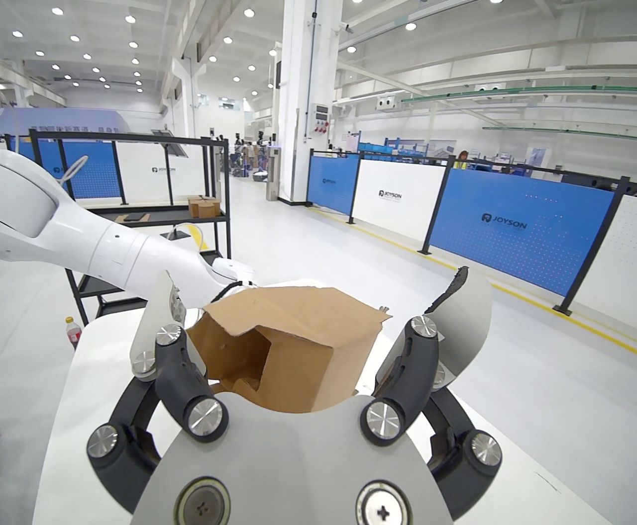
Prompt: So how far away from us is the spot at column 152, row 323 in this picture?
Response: 0.3 ft.

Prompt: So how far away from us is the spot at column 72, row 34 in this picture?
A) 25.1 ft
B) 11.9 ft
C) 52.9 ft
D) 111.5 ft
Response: B

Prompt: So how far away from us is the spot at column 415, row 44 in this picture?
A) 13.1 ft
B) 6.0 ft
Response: A

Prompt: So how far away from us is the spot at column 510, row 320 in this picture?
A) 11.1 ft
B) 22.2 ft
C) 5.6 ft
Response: C

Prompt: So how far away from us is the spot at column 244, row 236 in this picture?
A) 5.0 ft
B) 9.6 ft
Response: B

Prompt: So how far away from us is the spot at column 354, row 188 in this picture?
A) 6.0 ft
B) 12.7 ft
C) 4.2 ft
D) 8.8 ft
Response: B

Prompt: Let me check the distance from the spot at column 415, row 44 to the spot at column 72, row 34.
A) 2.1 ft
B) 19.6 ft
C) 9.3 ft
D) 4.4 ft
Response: B

